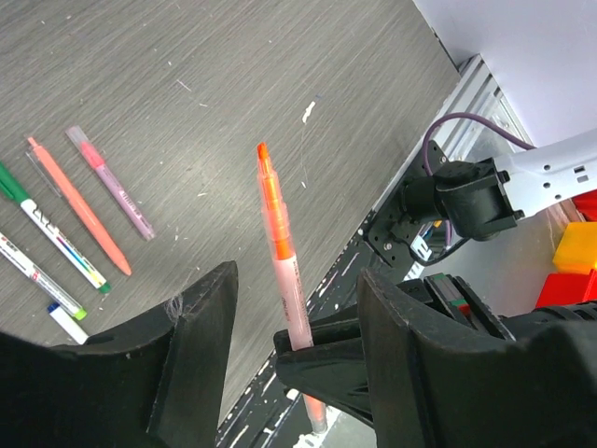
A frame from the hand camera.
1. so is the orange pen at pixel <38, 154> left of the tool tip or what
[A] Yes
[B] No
A
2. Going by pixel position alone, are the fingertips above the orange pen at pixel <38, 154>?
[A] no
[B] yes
A
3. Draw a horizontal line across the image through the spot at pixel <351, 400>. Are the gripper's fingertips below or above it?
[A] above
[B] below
A
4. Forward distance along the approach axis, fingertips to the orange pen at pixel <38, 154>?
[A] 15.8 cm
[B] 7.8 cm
A
